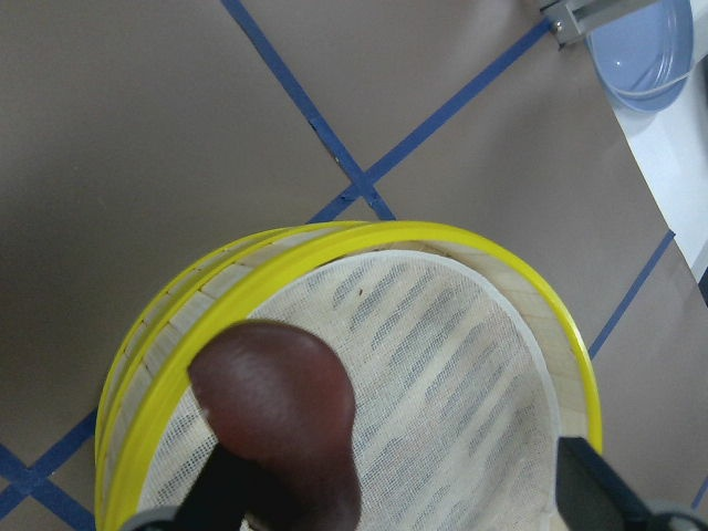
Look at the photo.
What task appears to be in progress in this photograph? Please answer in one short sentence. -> The gripper appears to be picking up or placing a reddish-brown object at a round, yellow-rimmed container.
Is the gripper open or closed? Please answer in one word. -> Open
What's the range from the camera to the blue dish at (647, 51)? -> 51.4 centimeters
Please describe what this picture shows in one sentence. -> A reddish-brown, rounded object rests in a pale, round container with a yellow rim, on a grey-brown surface marked with blue lines, with dark gripper fingers at the lower edge and part of a blue dish at the upper right.
